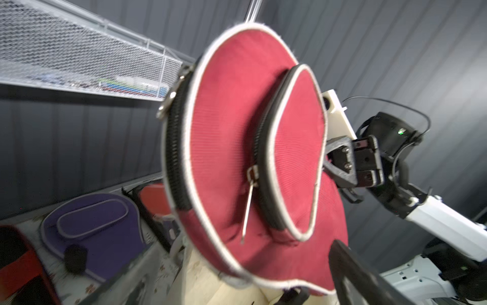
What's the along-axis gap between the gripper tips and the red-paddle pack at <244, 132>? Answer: 36mm.
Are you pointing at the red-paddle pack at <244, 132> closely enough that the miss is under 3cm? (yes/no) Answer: No.
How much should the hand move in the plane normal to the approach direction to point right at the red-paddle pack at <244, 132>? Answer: 1mm right / 51mm up.
